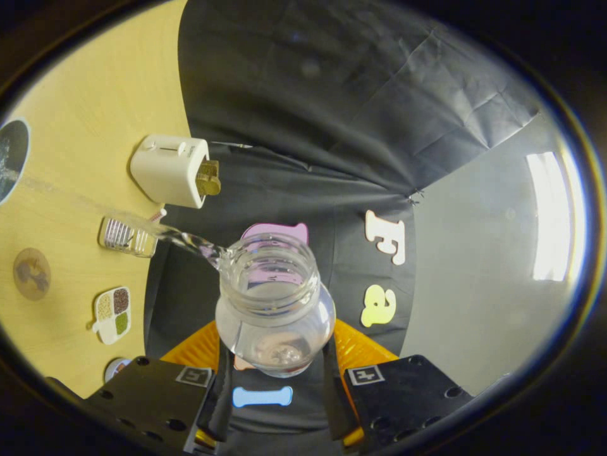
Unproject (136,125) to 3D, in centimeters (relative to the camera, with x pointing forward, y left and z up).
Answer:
(29.9, 37.1, 28.2)

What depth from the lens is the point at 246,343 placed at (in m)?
0.085

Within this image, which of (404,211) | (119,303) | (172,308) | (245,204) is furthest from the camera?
(404,211)

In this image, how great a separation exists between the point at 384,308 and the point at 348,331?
984 mm

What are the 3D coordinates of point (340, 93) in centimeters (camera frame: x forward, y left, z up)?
(57.3, -14.5, 54.0)

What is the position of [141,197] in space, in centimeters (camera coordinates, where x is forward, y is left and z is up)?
(42.6, 42.7, 10.1)

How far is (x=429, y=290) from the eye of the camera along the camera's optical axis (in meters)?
1.121

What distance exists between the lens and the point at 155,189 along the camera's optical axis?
1.367ft

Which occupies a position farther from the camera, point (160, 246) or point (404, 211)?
point (404, 211)

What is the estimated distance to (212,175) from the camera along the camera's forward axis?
1.626ft

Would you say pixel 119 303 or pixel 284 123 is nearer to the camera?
pixel 119 303

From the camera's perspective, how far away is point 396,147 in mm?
843

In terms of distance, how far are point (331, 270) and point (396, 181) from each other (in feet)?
2.366

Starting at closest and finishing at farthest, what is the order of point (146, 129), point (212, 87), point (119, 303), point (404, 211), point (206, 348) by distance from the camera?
point (206, 348)
point (119, 303)
point (146, 129)
point (212, 87)
point (404, 211)

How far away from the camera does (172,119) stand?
0.464m

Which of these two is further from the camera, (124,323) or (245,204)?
(245,204)

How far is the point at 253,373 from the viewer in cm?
60.3

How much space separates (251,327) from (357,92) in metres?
0.797

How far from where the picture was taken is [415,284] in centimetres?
108.3

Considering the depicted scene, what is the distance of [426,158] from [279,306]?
1.131 metres

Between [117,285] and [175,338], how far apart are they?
396mm

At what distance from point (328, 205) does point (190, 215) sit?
63.5 cm

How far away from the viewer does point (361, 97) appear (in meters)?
0.583
